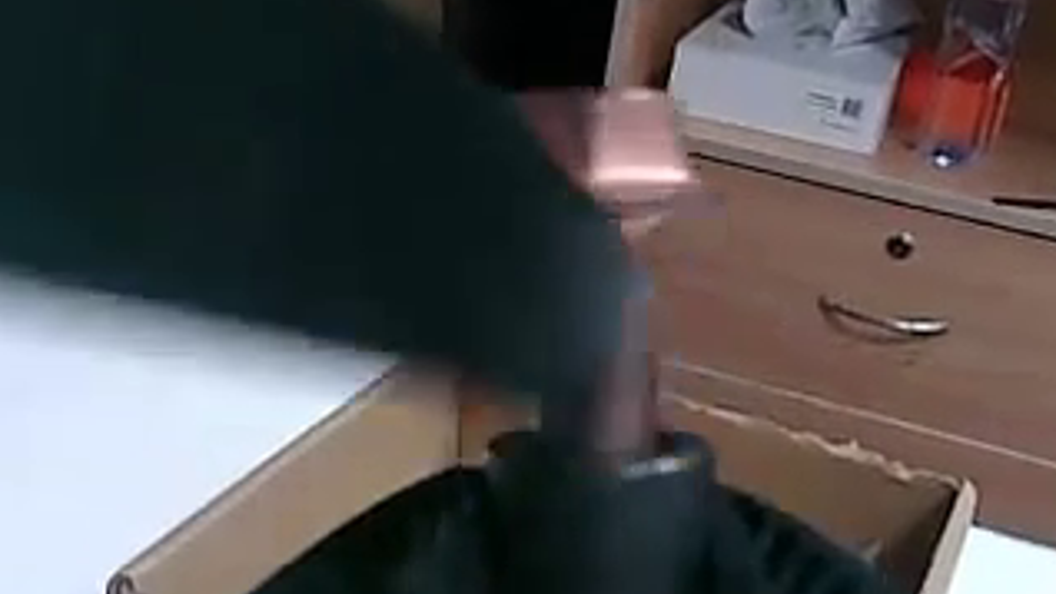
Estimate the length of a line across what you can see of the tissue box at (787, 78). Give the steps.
Actual size: about 18.1 cm
Opposite edges: (675, 59), (891, 97)
Apparent size = sqrt((891 - 675)^2 + (97 - 59)^2) = 219 px
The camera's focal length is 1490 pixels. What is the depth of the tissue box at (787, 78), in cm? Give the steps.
Depth = focal length * actual size / apparent size = 1490 * 18.1 / 219 = 123.1 cm
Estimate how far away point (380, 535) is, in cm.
12.3
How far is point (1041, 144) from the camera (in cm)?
134.3
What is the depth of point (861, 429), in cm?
125.7
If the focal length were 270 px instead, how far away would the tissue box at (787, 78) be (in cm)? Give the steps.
Depth = focal length * actual size / apparent size = 270 * 18.1 / 219 = 22.3 cm
